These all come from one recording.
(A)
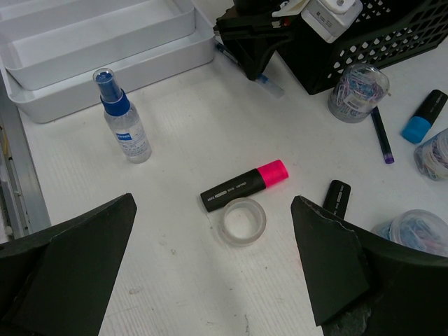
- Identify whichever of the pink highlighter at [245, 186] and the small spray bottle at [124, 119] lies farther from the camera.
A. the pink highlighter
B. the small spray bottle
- A
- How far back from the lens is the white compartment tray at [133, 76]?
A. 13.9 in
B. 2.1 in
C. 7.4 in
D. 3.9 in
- A
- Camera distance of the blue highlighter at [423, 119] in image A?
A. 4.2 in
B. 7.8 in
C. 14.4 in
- C
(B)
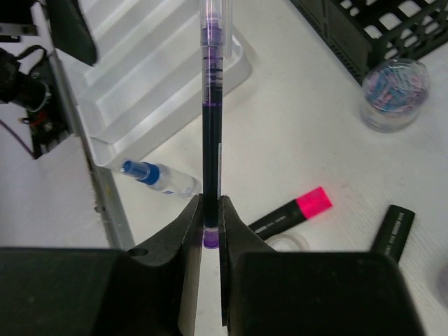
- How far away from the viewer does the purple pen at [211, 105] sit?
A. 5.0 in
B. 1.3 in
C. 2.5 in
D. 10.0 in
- A
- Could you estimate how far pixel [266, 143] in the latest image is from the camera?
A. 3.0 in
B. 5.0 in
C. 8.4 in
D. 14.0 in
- D
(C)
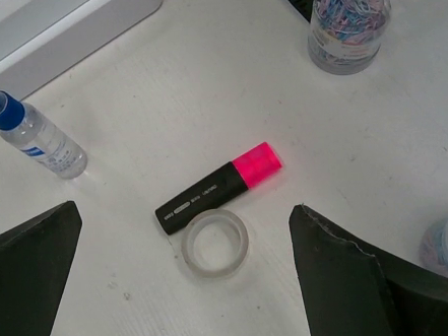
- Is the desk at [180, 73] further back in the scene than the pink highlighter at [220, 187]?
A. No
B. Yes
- B
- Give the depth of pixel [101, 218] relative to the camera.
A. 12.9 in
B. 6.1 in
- A
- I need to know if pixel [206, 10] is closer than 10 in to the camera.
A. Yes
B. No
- B
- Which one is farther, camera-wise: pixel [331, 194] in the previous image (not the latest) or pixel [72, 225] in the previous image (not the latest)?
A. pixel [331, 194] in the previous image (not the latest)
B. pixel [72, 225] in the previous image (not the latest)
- B
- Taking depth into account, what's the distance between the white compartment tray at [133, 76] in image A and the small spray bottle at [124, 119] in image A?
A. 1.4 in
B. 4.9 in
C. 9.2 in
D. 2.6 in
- B
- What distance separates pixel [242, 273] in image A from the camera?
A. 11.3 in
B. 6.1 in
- A
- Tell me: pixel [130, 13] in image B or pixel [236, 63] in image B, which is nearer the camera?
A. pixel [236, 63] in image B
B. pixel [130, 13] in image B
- A
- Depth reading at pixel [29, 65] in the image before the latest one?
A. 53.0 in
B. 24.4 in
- B
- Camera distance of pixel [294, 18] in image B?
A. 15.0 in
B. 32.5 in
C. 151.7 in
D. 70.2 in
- A
